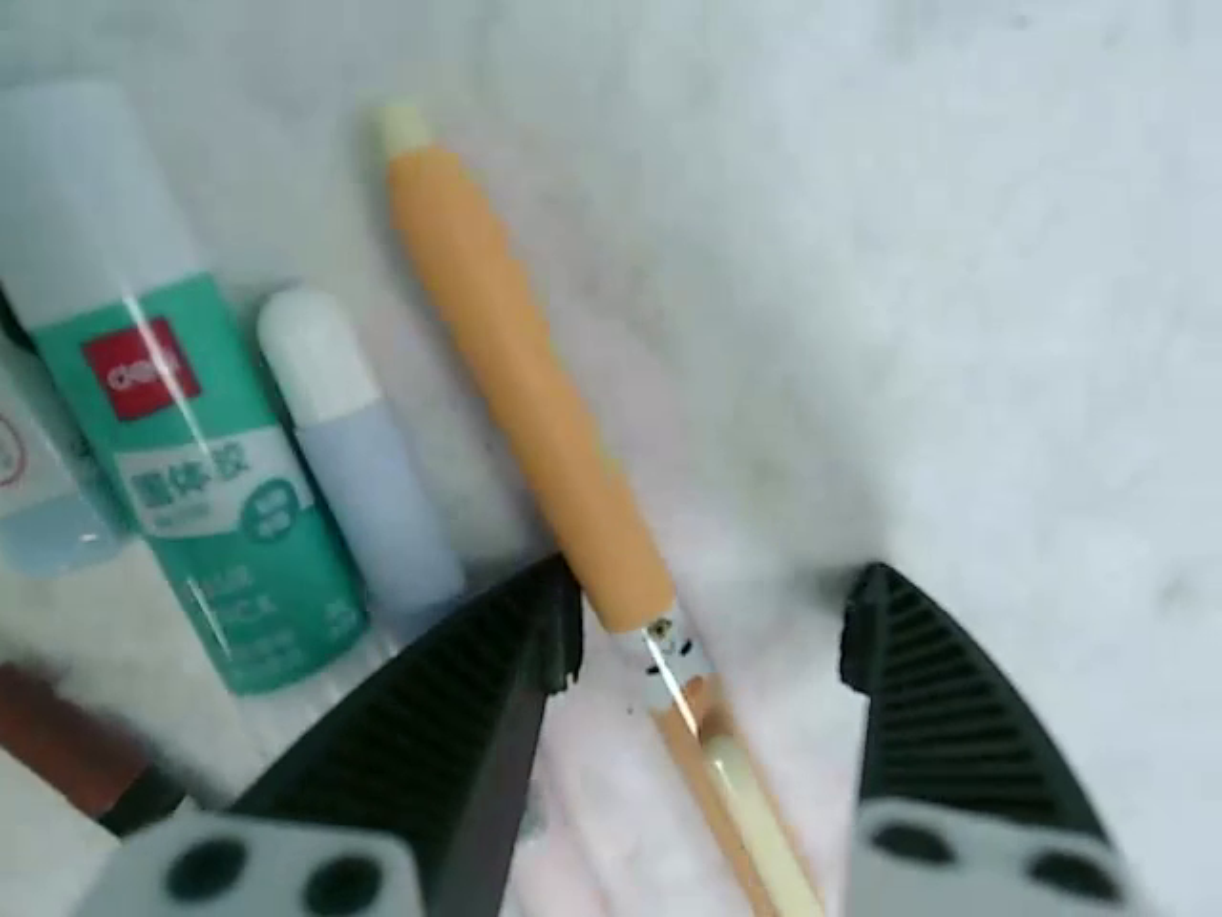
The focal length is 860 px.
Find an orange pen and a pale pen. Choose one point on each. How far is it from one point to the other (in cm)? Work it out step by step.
Orange pen: at (514, 383), depth ≈ 11.0 cm
Pale pen: at (363, 447), depth ≈ 11.2 cm
Difference in the image plane ≈ 2.2 cm
Depth difference = 11.2 - 11.0 = 0.2 cm
Straight-line distance = √(difference in the image plane² + depth difference²) = √(2.2² + 0.2²) = 2.2 cm
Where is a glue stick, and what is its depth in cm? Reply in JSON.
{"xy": [189, 461], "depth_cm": 10.4}
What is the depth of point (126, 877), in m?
0.073
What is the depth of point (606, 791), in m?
0.139
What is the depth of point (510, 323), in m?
0.109
